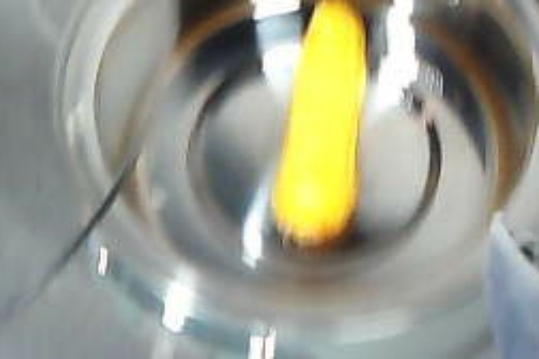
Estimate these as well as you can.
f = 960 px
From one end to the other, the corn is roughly 0.128 m.
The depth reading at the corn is 0.473 m.
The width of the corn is 0.037 m.
